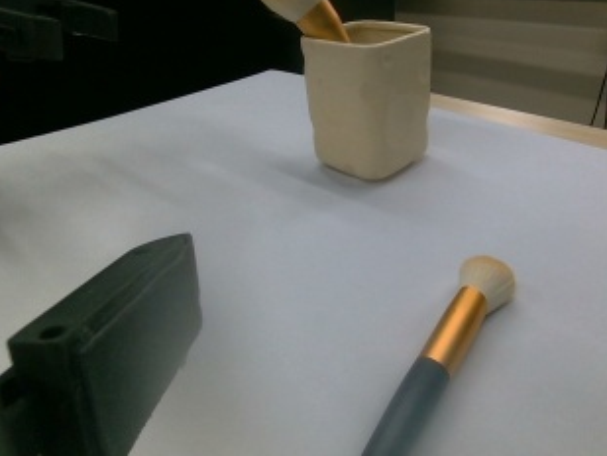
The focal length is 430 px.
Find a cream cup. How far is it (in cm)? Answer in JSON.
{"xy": [368, 97], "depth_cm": 30.4}
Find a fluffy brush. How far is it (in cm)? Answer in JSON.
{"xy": [301, 6], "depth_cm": 30.5}
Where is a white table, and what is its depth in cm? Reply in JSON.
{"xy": [246, 170], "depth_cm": 38.1}
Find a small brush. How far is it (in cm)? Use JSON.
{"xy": [448, 342], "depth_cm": 19.0}
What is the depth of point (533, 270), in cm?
25.1
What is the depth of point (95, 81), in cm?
76.3
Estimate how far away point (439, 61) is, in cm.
160.4
